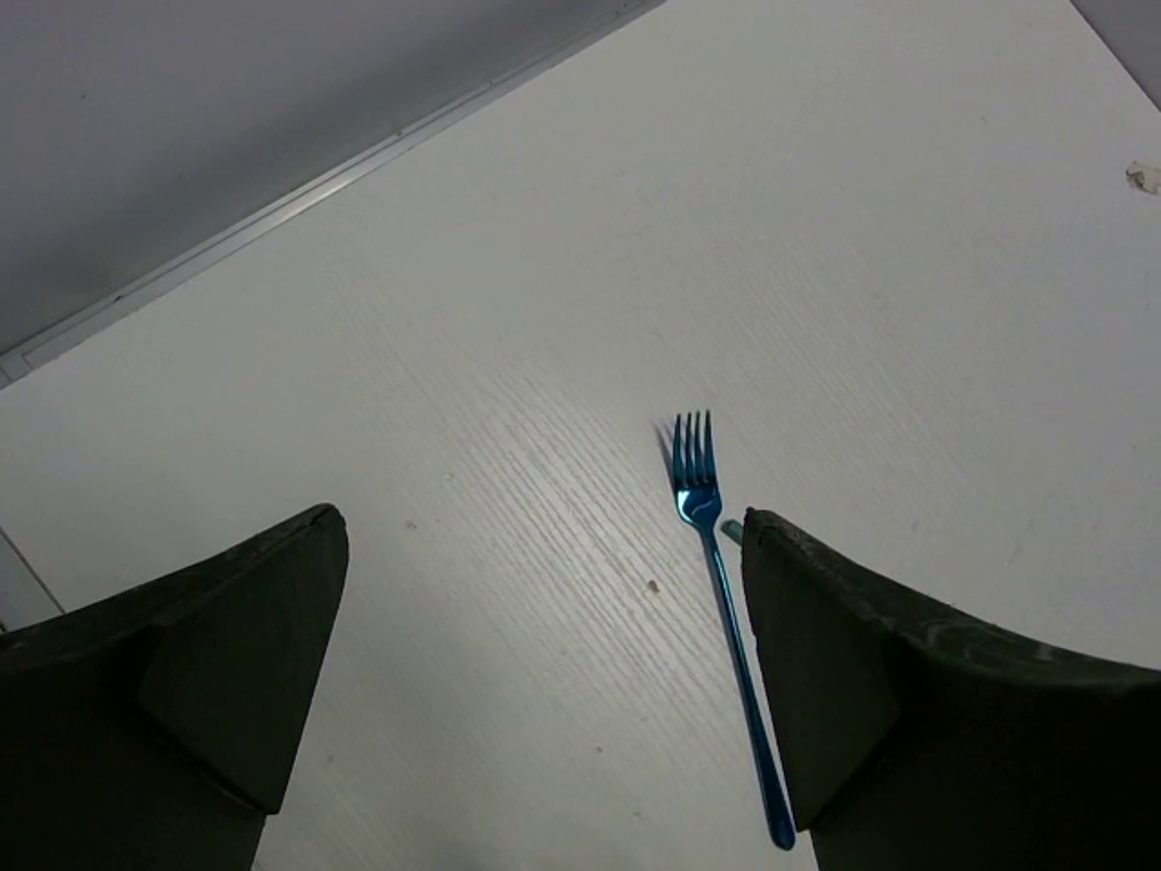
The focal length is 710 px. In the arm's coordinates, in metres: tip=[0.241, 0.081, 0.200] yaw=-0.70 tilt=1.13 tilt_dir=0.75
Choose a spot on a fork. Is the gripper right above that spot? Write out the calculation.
Fork: at (695, 472)
Going straight down, the gripper lands at: (453, 569)
Gap right in the image ≈ 0.120 m
Gap up in the image ≈ 0.050 m
Image right, in the arm's axes = (cos(yaw), sin(yaw)) = (cos(-0.70), sin(-0.70)) = (0.765, -0.644)
Image up, in the arm's axes = (-sin(yaw), cos(yaw)) = (0.644, 0.765)
Move = gap right * image right + gap up * image up = 0.120 * (0.765, -0.644) + 0.050 * (0.644, 0.765) = (0.124, -0.039) m
New position = tip + move = (0.241, 0.081) + (0.124, -0.039) = (0.365, 0.042) m
Distance to move = sqrt(0.124^2 + (-0.039)^2) = 0.130 m
Lined up (within 0.02 m)? 0.130 >= 0.02, so no
